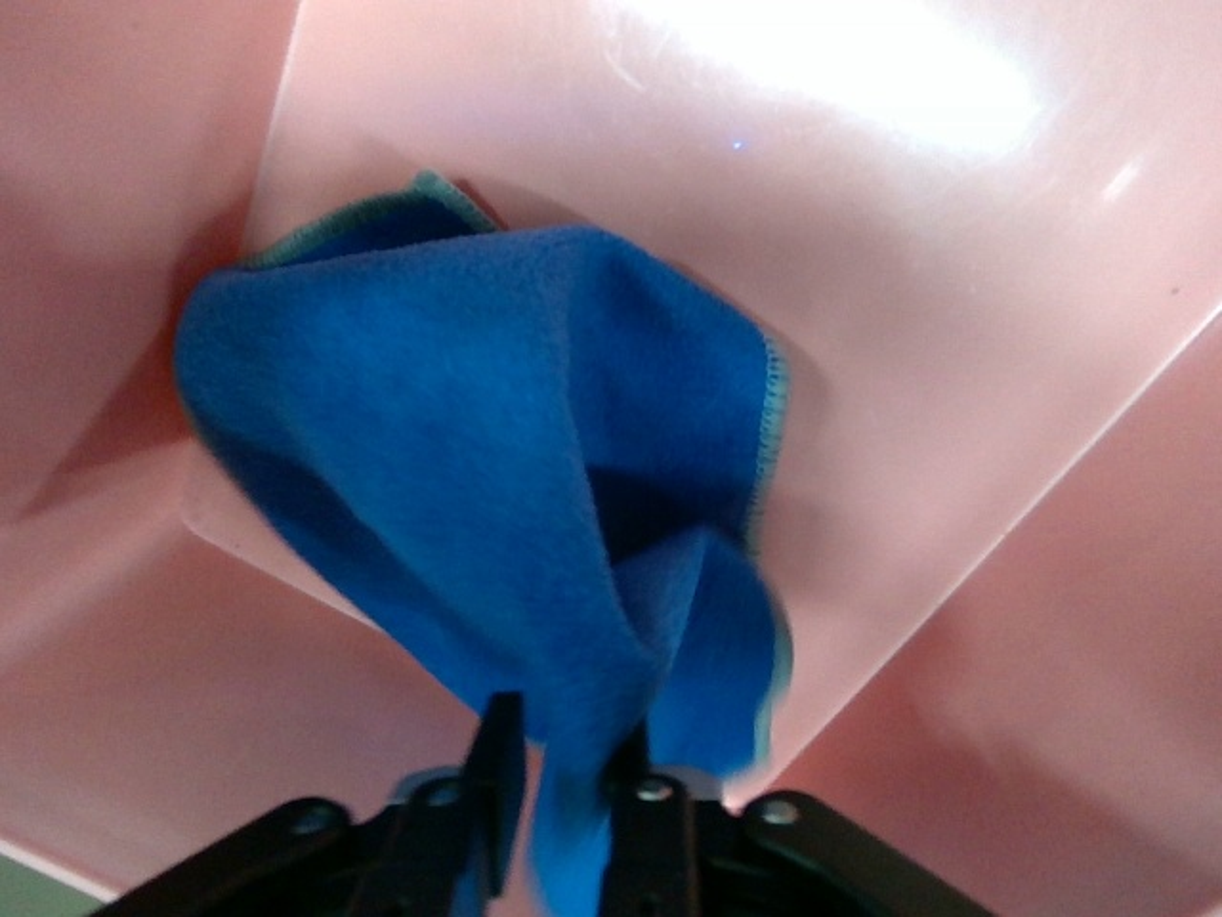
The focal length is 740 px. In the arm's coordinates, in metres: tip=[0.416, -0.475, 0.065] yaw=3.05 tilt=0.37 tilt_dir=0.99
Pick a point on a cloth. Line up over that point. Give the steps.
Cloth: at (478, 459)
Where the gripper would land: (567, 730)
Error right in the image ≈ -0.017 m
Error up in the image ≈ 0.063 m
Image right, in the arm's axes = (cos(yaw), sin(yaw)) = (cos(3.05), sin(3.05)) = (-0.996, 0.091)
Image up, in the arm's axes = (-sin(yaw), cos(yaw)) = (-0.091, -0.996)
Move = error right × image right + error up × image up = -0.017 × (-0.996, 0.091) + 0.063 × (-0.091, -0.996) = (0.011, -0.064) m
Target = tip + move = (0.416, -0.475) + (0.011, -0.064) = (0.427, -0.539) m
Length of the move = √(0.011² + (-0.064)²) = 0.065 m
Lined up to begin with (within 0.02 m)? 0.065 ≥ 0.02, so no
